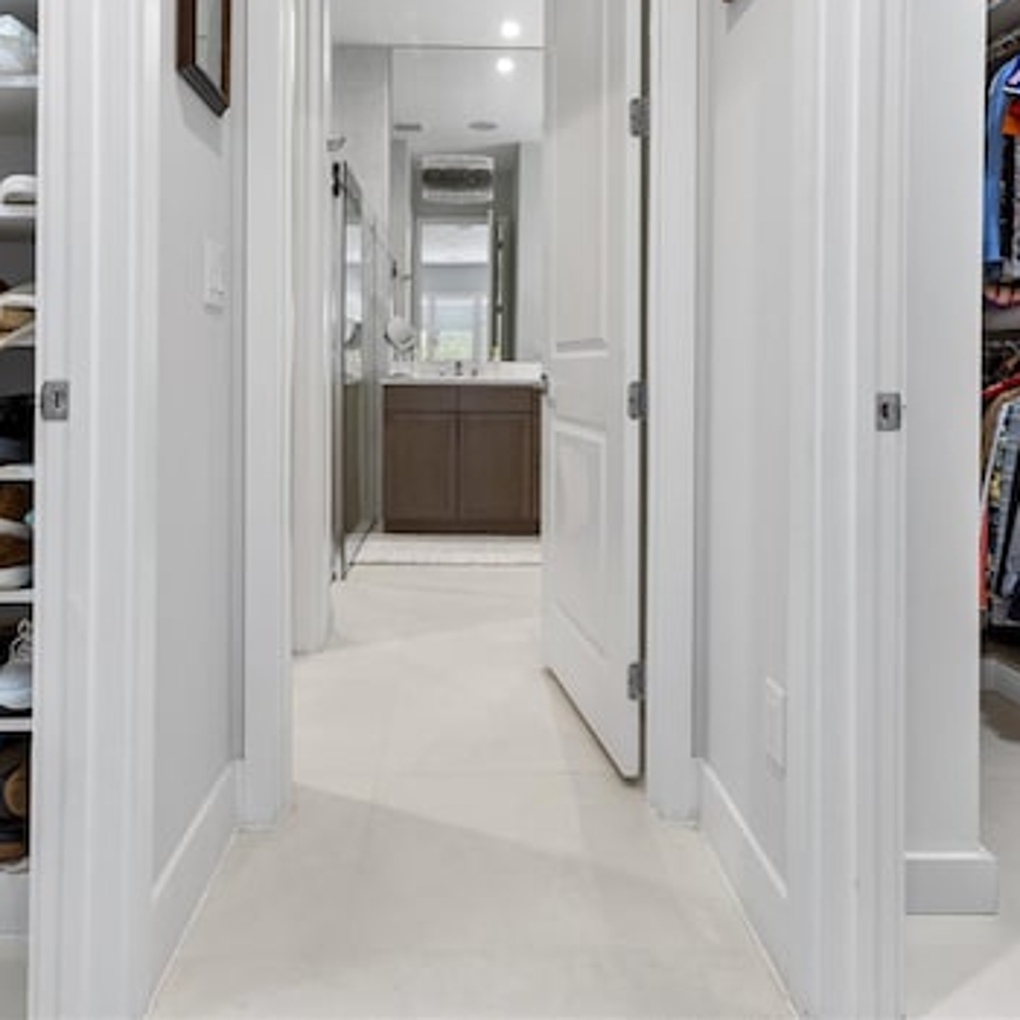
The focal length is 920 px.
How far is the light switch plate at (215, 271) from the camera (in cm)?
161.4
